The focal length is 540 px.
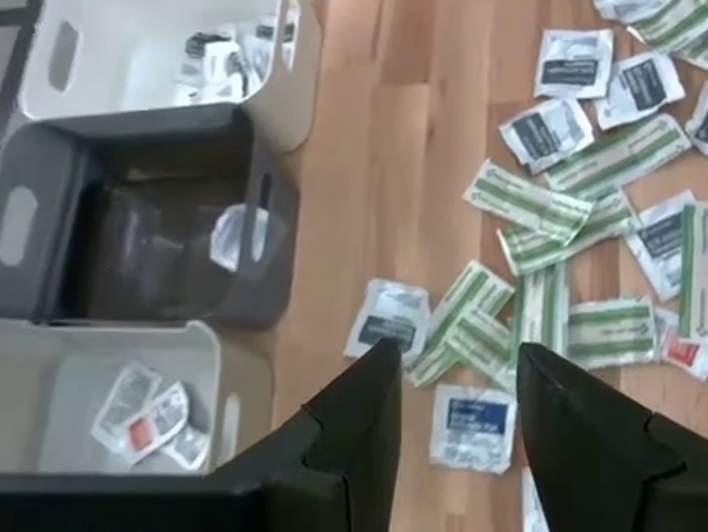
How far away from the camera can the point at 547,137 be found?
1.168 feet

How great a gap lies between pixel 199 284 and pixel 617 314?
291 mm

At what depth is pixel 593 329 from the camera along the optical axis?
311mm

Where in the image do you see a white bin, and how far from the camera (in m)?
(65, 392), 0.421 m

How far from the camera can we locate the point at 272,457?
0.063 meters

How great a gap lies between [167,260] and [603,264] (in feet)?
1.033

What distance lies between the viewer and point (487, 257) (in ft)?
1.144

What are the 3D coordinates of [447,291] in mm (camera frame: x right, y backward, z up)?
(62, -351, -16)

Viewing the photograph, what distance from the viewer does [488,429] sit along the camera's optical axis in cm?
31.6

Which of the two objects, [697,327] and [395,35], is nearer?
[697,327]

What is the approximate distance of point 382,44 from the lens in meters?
0.426

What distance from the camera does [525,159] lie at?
1.164ft

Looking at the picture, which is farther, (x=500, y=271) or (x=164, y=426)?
(x=164, y=426)

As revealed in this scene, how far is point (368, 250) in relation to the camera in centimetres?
37.9

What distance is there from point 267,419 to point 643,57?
35.3 centimetres

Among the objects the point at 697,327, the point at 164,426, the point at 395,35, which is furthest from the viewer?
the point at 395,35

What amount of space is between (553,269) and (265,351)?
0.202 meters

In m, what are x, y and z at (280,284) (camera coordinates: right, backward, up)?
(-0.049, -0.381, -0.013)
